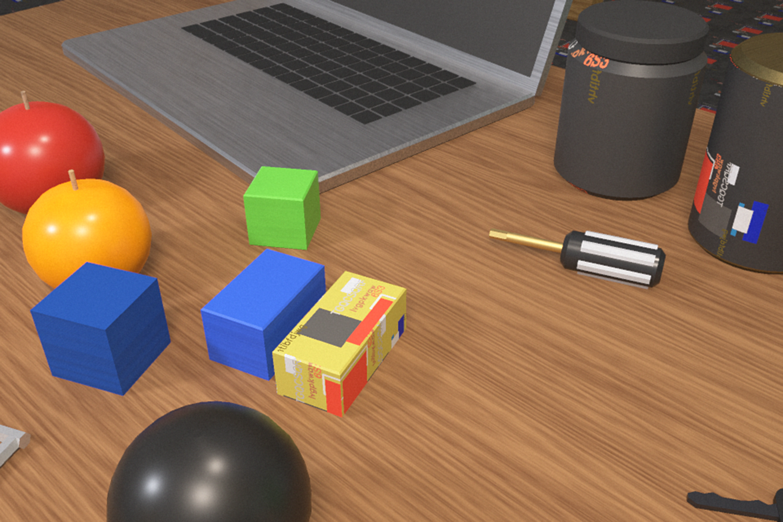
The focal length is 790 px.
1. What distance separates the box seen at x=340, y=342 from the camera?
[A] 22 inches
[B] 13 inches
[C] 5 inches
[D] 8 inches
B
2. Straight-line distance, the block seen at x=282, y=207 to the laptop seen at x=329, y=77?
[A] 19 inches
[B] 87 inches
[C] 9 inches
[D] 40 inches
C
3. What's the camera's distance to the screwdriver seen at x=600, y=256?
[A] 34 inches
[B] 16 inches
B
4. Can you tell how far the block seen at x=282, y=207 is from the camera?
[A] 5 inches
[B] 33 inches
[C] 9 inches
[D] 17 inches
D
